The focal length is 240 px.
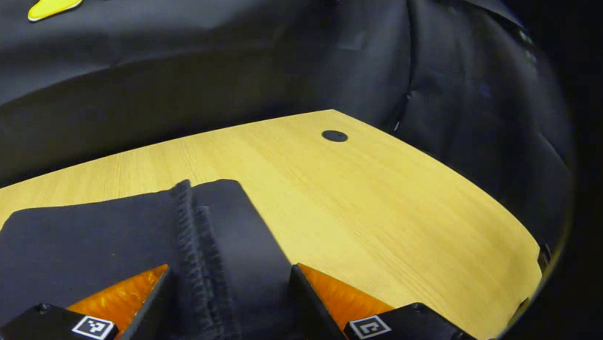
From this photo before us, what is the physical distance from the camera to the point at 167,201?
0.224m

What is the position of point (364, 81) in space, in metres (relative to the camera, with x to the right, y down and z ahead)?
(0.199, -0.284, 0.625)

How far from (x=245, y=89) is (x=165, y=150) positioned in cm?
21.6

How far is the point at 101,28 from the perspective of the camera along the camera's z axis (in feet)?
0.684

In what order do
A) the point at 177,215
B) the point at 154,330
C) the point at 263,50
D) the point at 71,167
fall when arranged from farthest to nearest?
the point at 263,50, the point at 71,167, the point at 177,215, the point at 154,330

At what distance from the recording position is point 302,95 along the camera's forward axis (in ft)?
1.755

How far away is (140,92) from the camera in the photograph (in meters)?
0.318

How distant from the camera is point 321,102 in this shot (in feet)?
1.887

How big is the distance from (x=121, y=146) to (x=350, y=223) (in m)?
0.414

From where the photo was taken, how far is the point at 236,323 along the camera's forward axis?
0.125m

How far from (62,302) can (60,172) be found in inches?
12.89

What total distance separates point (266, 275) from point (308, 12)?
0.571m

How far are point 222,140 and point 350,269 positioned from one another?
311 mm

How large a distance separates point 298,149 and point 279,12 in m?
0.342

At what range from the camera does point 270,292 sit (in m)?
0.155

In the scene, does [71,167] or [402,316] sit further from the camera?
[71,167]

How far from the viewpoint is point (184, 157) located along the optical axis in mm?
331

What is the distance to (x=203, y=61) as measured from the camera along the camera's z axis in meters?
0.361

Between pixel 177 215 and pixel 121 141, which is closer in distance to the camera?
pixel 177 215

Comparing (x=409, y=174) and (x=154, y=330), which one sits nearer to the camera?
(x=154, y=330)

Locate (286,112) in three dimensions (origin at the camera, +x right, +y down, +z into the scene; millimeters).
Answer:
(-30, -151, 531)

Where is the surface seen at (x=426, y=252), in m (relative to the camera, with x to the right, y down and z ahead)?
(0.151, 0.101, 0.228)

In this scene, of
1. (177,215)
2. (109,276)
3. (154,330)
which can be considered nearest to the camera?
(154,330)
